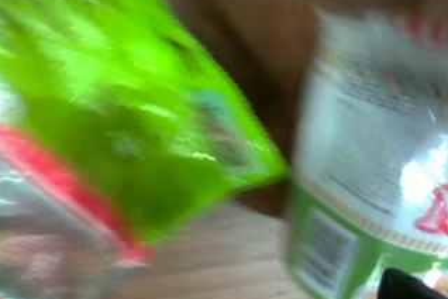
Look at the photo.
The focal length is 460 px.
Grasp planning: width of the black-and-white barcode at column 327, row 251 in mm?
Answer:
21 mm
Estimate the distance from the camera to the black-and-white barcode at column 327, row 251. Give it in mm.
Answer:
178 mm
